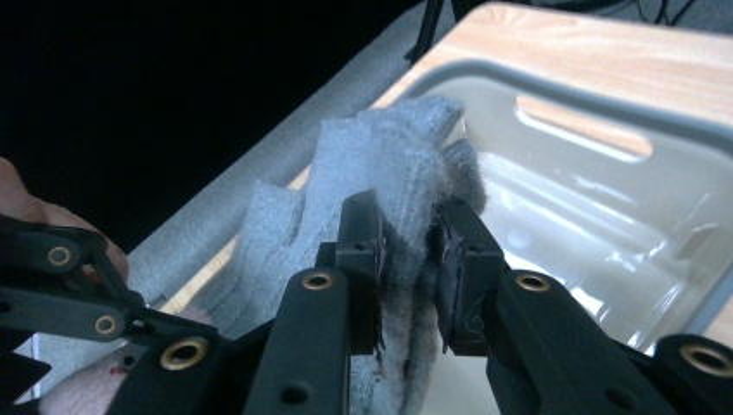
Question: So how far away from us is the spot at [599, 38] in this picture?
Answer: 33.7 centimetres

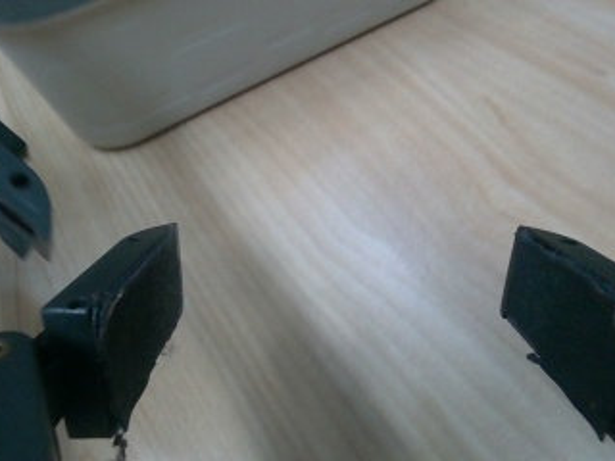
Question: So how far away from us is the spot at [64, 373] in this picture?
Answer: 6.3 centimetres

